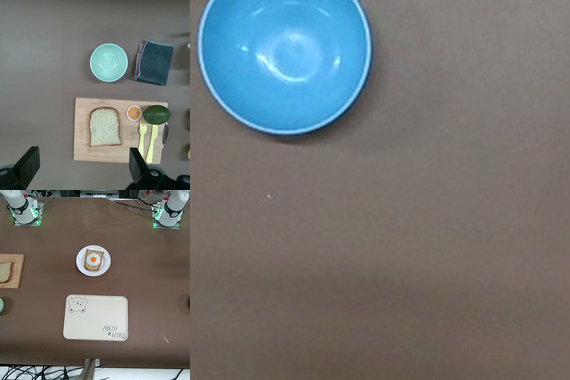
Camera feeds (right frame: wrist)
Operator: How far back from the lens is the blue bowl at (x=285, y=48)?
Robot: 58.7 centimeters
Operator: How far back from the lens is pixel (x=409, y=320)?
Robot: 61.8 centimeters
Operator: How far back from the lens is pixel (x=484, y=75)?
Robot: 59.3 centimeters
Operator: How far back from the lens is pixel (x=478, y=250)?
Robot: 60.8 centimeters
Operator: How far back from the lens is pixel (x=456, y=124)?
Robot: 59.9 centimeters
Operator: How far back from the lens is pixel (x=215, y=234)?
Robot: 62.0 centimeters
